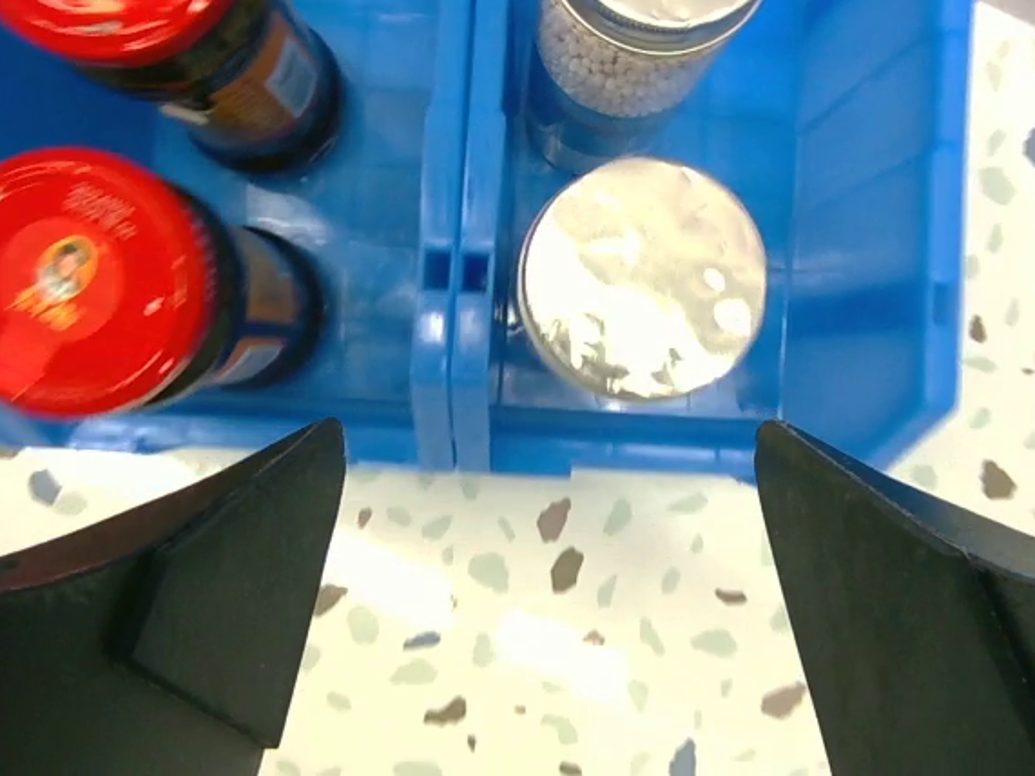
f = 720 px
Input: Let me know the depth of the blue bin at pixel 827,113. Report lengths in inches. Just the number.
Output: 11.4
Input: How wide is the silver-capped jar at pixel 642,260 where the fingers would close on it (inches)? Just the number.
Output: 2.3
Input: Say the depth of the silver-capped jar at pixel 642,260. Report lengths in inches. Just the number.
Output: 6.4
